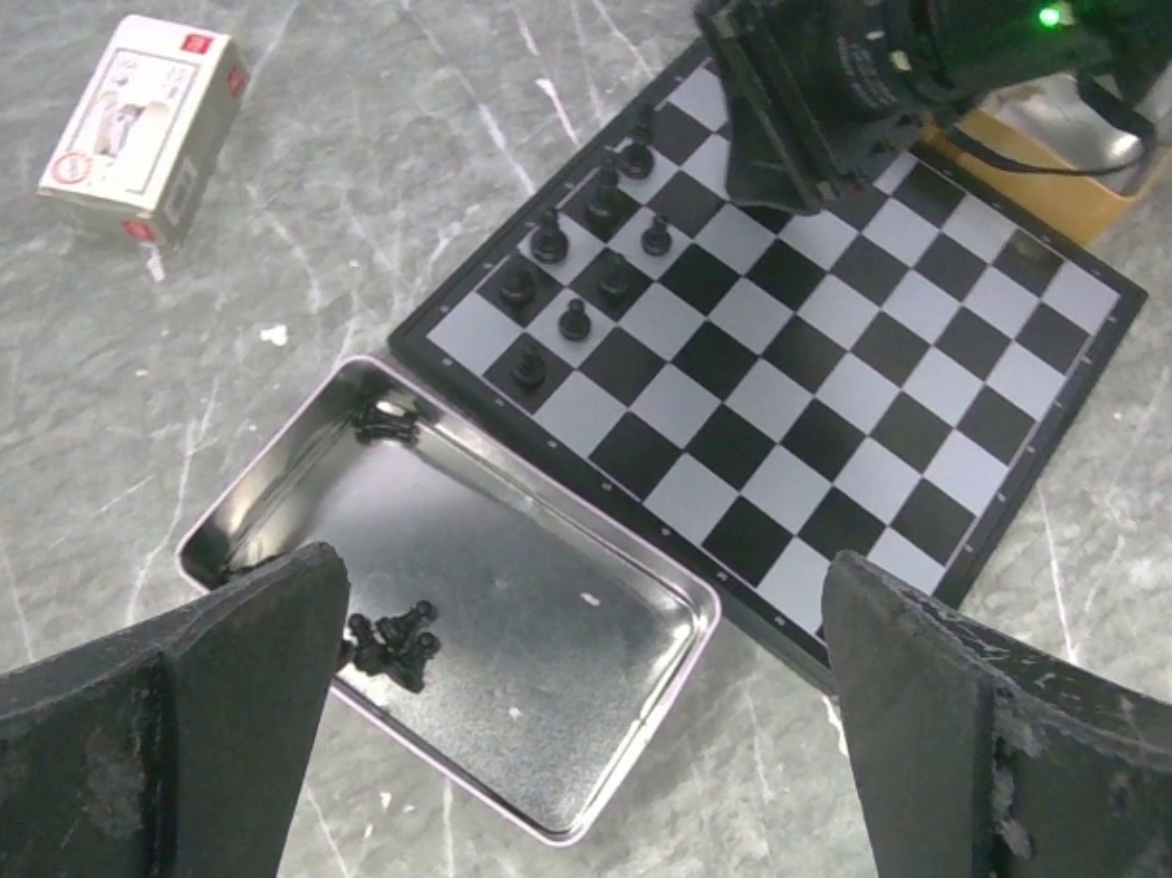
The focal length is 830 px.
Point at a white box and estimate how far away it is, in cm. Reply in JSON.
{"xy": [135, 154], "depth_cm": 38.8}
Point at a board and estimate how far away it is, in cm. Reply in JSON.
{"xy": [806, 403], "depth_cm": 39.8}
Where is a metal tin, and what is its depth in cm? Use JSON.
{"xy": [574, 614], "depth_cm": 37.0}
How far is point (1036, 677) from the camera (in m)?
0.088
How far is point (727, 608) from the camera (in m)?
0.367
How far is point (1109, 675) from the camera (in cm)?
38.6
